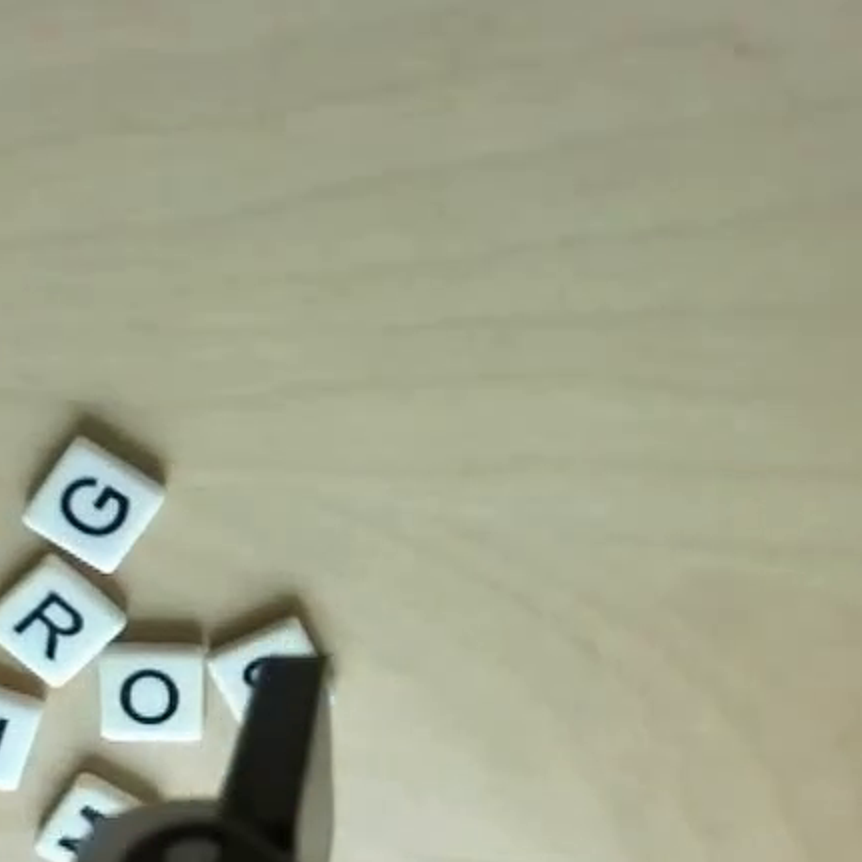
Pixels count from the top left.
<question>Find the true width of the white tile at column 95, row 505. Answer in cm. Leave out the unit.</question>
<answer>2</answer>
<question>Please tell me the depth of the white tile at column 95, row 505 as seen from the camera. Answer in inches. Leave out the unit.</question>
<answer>10</answer>
